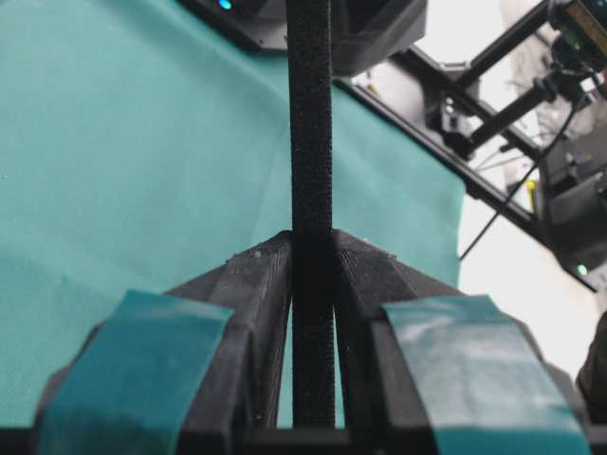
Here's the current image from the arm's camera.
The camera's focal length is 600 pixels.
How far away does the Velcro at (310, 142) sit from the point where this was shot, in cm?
Approximately 14.4 cm.

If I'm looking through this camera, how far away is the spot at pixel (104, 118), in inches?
16.3 in, roughly.

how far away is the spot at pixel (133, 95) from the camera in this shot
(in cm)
Maybe 43.9 cm.

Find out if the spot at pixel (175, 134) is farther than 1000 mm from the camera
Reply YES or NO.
NO.

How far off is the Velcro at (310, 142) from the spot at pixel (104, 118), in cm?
They're about 30.5 cm apart.

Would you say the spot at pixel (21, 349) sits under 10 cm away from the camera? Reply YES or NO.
NO.

